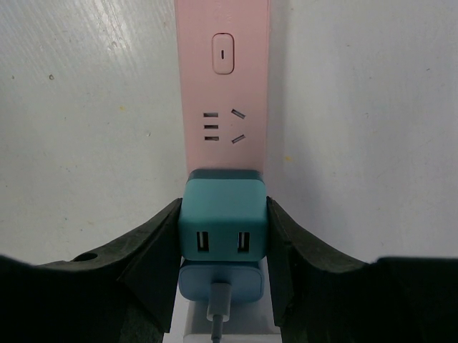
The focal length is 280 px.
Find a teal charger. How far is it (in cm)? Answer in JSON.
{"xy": [223, 214], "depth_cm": 12.3}
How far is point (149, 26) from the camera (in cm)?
15.1
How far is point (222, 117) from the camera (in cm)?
14.4
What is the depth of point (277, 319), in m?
0.102
